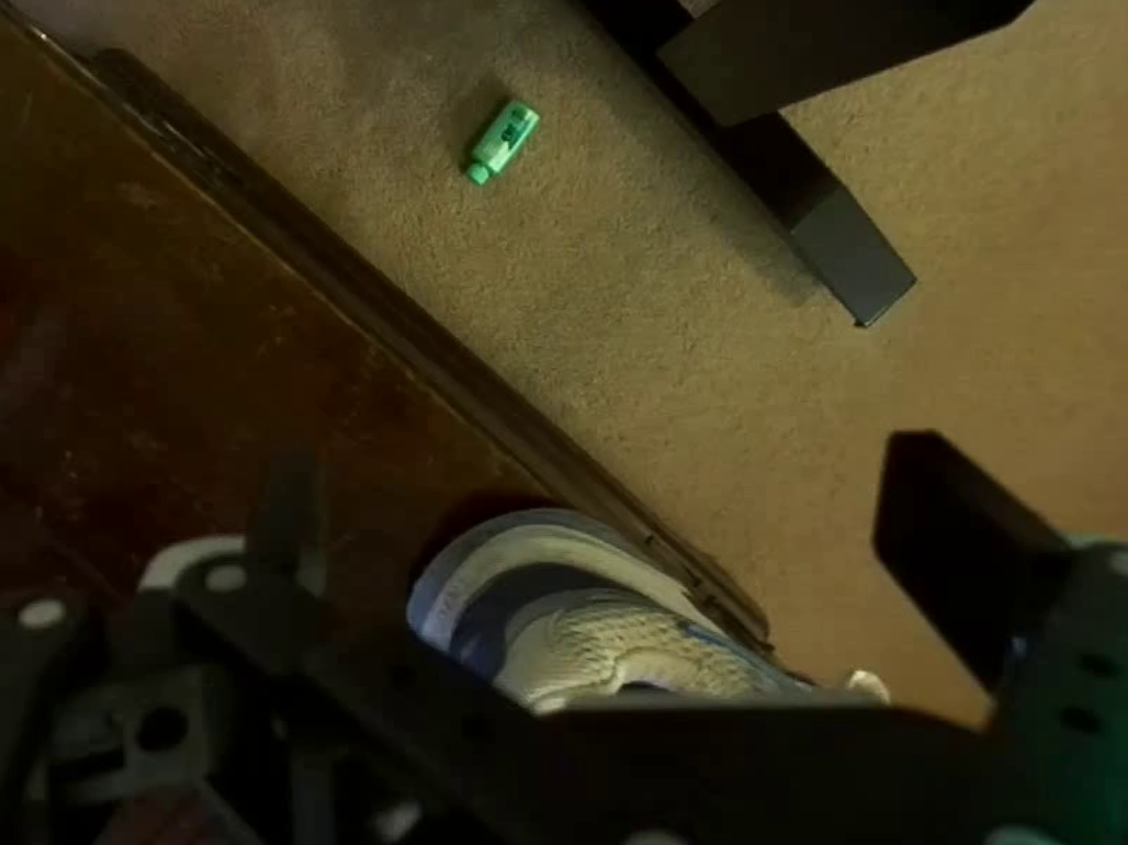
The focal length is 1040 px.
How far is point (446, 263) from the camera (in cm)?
115.7
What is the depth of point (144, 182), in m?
0.369
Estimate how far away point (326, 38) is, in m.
1.124
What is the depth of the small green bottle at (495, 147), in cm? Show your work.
Physical size ≈ 10.3 cm
Endpoints: (469, 180), (530, 106)
Size in pixels = √((530 - 469)² + (180 - 106)²) = 96 px
Distance = focal length · physical size / size in pixels = 1040 · 10.3 / 96 = 111.6 cm
